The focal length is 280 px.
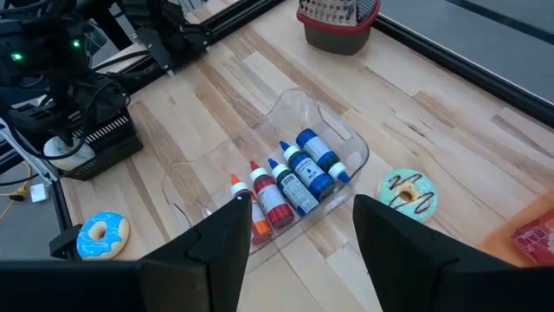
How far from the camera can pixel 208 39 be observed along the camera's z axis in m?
0.678

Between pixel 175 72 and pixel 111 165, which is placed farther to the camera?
pixel 175 72

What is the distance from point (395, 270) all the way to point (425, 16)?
98.51 inches

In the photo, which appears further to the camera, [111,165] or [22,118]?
[111,165]

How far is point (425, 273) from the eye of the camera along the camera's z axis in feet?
0.203

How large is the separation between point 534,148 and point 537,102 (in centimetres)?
8.5

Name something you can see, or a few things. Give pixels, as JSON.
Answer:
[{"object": "clear bin", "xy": [286, 173]}]

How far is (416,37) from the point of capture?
572 mm

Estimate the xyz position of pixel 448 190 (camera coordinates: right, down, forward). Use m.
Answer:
(0.259, 0.050, 0.421)

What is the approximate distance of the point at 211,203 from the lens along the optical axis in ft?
1.572

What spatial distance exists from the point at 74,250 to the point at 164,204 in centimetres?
17.1

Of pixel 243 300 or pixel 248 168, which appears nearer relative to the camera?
pixel 243 300

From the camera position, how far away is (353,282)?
382 mm

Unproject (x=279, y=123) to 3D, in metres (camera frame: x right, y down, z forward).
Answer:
(0.002, -0.063, 0.524)

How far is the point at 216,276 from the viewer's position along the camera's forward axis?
66 mm

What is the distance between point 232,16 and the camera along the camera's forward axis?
72.1 centimetres

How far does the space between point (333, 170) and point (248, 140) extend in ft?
0.591

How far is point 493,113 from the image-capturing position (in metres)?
0.471
